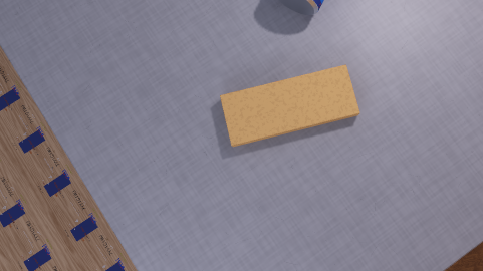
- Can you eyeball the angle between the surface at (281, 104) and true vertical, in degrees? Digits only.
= 90
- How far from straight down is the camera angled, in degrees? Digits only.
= 9
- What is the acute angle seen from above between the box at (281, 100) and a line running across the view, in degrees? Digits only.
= 13
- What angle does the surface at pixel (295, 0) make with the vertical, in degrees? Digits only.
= 0
